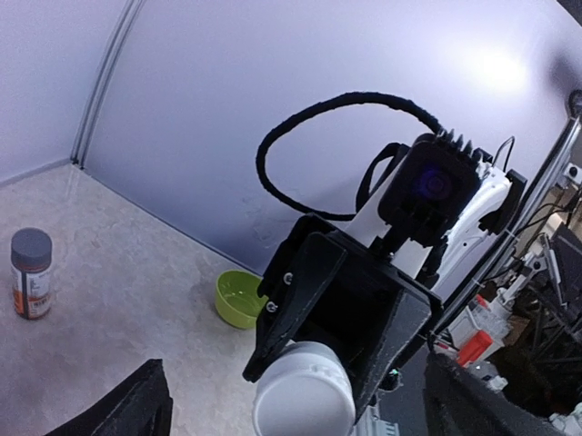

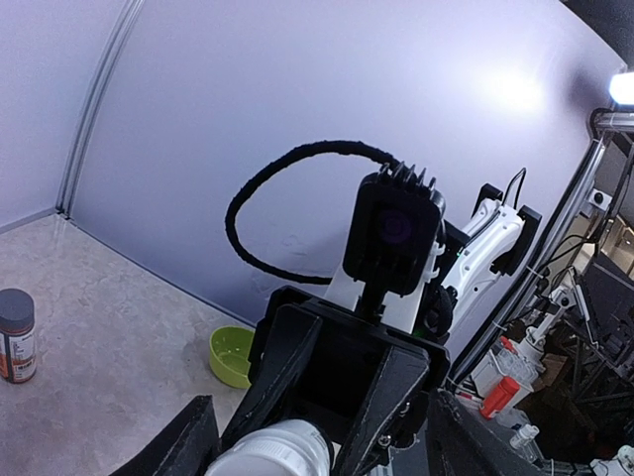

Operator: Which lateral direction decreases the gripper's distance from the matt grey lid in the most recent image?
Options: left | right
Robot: left
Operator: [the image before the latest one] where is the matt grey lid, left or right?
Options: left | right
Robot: left
